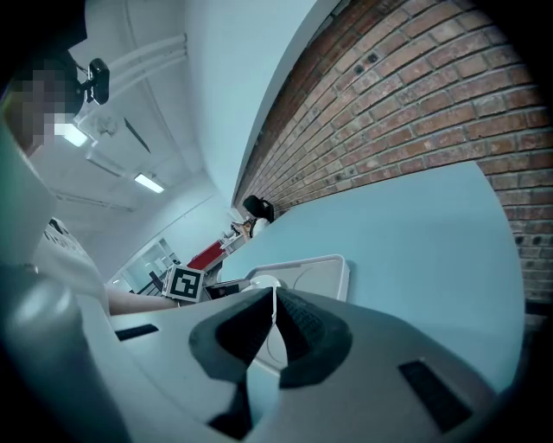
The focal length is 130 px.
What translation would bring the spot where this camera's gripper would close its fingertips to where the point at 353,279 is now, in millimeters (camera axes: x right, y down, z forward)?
(146, 50, 95)

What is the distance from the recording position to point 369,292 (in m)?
0.161

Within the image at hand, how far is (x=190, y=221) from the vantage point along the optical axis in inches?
142.49

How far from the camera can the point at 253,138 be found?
90.2 centimetres

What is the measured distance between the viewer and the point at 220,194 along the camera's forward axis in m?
3.929

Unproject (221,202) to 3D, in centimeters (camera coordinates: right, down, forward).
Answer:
(-172.6, -61.6, 395.4)

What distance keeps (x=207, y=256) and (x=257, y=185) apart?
8.755 ft

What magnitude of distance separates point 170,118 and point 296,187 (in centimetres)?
243.9

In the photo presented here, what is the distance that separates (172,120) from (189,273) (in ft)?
9.011

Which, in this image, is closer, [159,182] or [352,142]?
[352,142]

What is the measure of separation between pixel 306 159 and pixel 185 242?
4.224 meters

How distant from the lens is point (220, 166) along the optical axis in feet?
6.444

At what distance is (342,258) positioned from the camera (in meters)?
0.226

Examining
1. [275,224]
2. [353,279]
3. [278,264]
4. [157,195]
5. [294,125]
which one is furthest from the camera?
[157,195]

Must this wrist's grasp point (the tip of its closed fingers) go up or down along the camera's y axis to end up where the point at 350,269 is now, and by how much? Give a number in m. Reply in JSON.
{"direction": "down", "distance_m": 0.039}

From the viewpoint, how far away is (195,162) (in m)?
3.135

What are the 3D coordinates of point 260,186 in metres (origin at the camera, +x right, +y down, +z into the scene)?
(-0.189, -0.441, 1.568)

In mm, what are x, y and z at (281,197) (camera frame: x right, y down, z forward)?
(55, -252, 1324)

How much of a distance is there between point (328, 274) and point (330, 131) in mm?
636

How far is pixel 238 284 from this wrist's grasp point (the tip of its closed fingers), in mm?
218

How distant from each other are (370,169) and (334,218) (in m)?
0.301

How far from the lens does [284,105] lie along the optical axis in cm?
60.9

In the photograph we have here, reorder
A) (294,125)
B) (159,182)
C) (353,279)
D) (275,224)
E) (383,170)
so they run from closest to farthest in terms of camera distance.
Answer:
1. (353,279)
2. (383,170)
3. (294,125)
4. (275,224)
5. (159,182)

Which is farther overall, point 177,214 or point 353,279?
point 177,214

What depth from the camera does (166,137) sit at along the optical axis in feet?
5.785

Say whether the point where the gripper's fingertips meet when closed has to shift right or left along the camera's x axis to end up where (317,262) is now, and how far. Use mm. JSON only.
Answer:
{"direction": "right", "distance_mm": 101}

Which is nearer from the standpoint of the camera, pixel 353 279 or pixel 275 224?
pixel 353 279
